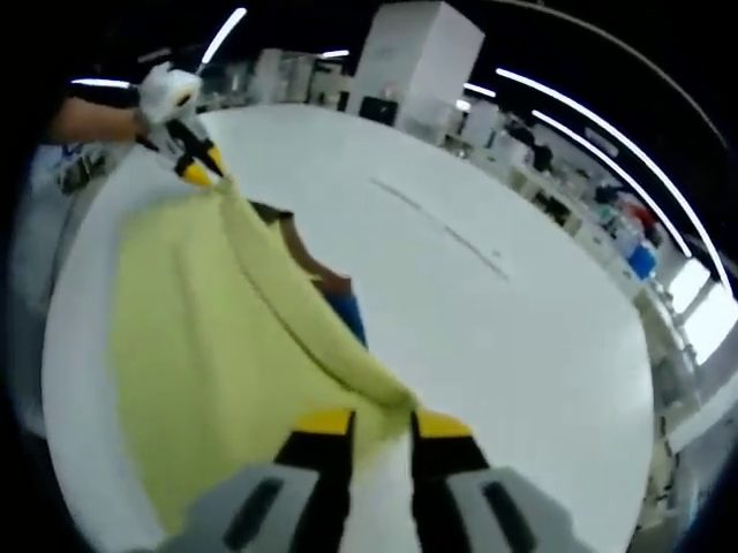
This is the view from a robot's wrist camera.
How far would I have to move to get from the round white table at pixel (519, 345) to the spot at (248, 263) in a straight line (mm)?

271 mm

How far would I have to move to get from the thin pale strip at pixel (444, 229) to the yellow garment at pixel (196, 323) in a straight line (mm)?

321 mm

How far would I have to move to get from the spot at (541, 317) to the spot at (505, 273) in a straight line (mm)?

79 mm

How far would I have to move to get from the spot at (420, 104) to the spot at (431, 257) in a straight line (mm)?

2766 mm

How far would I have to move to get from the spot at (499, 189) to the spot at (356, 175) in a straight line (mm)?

529 mm

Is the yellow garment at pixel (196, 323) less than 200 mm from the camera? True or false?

True

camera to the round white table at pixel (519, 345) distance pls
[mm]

216 mm

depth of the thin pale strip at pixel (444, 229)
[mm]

334 mm

